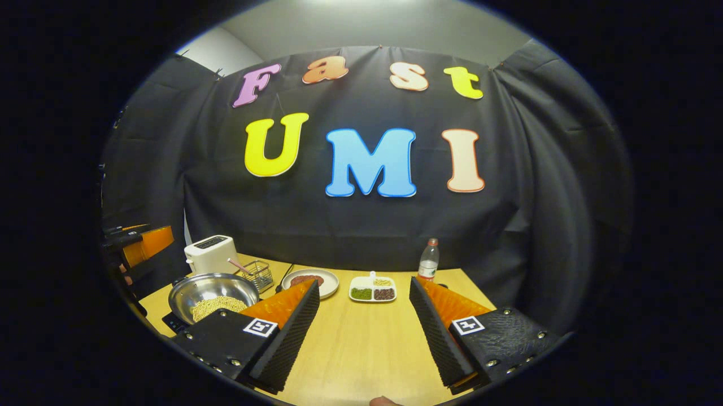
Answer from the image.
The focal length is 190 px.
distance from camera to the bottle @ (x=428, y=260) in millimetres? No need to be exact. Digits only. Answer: 526
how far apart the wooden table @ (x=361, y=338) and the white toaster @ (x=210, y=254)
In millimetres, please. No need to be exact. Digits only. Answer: 586
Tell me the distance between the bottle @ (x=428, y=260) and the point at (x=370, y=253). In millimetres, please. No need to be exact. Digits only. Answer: 256
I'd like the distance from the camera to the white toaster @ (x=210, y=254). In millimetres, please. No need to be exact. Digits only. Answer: 458
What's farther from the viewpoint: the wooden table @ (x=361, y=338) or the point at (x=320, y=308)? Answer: point at (x=320, y=308)
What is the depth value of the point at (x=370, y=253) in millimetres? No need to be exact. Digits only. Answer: 712
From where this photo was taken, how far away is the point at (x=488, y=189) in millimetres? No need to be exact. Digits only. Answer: 627
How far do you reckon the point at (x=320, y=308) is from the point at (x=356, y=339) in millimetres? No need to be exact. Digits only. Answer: 176
